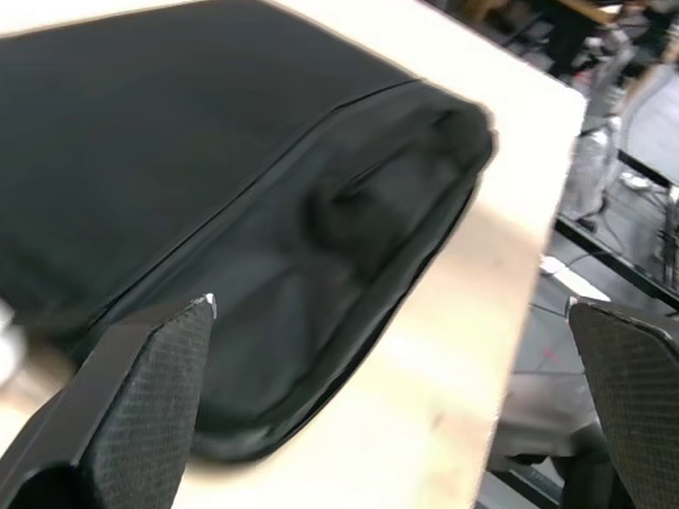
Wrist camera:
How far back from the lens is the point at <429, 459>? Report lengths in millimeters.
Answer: The point at <429, 459> sits about 247 millimeters away.
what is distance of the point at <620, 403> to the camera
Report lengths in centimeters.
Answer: It's 8.4 centimeters away.
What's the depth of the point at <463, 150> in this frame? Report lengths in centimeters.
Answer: 40.2 centimeters or so.
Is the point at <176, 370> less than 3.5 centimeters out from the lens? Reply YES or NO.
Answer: NO
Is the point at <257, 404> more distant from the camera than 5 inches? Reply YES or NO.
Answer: YES
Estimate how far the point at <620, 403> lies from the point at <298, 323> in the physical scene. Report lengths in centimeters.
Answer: Estimated: 18.5 centimeters.
